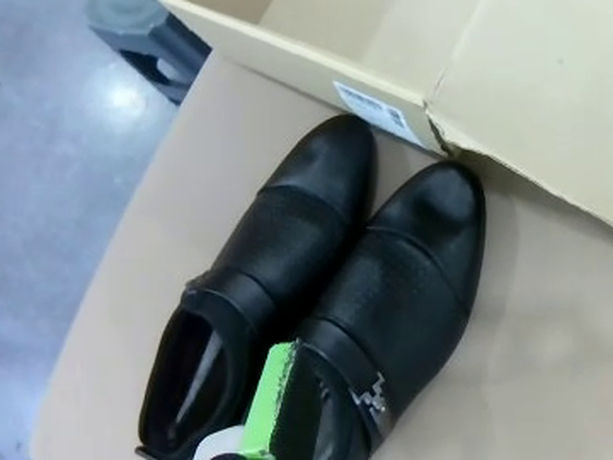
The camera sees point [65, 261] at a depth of 68.6 in.
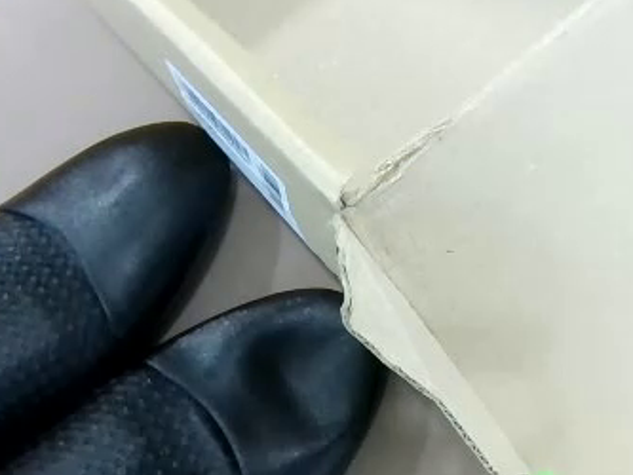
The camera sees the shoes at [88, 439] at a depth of 8.1 in.
